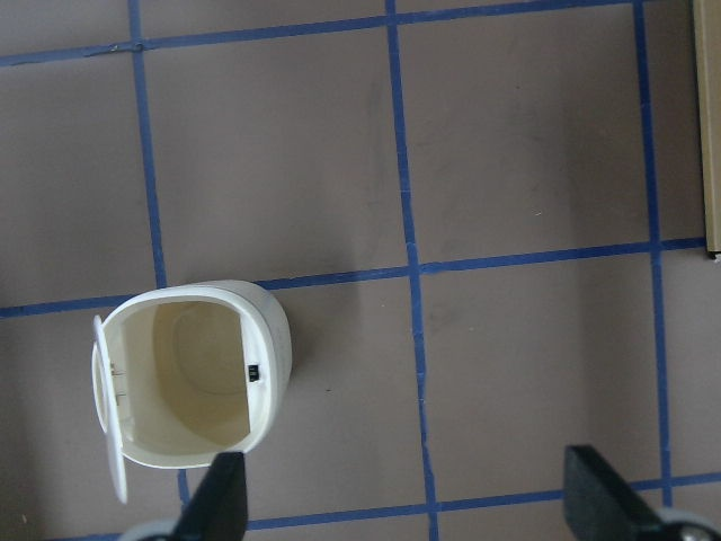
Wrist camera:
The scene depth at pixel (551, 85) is 49.6 centimeters.
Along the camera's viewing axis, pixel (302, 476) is 51.8 centimeters out.
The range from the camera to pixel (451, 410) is 51.7 centimeters.
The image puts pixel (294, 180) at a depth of 49.9 centimeters.
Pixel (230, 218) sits 50.0 centimeters from the camera.
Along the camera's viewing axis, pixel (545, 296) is 51.0 centimeters out.
